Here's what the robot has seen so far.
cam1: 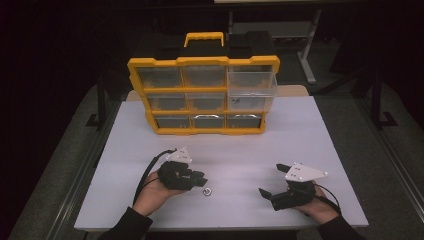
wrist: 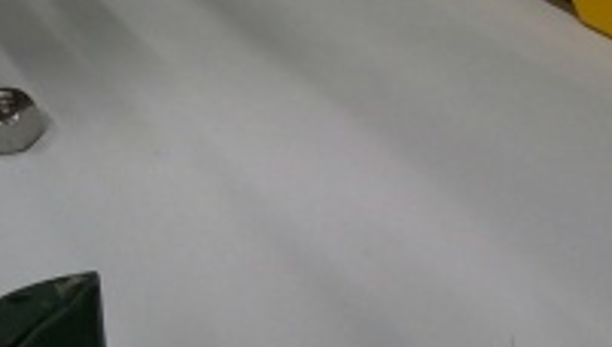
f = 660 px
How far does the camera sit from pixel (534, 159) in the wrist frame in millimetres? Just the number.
212
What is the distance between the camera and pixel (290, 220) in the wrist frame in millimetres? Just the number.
196
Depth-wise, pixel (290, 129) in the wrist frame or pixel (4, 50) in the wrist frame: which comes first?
pixel (290, 129) in the wrist frame
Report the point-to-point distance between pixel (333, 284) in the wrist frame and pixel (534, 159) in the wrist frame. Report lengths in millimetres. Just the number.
83
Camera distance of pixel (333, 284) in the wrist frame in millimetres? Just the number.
176
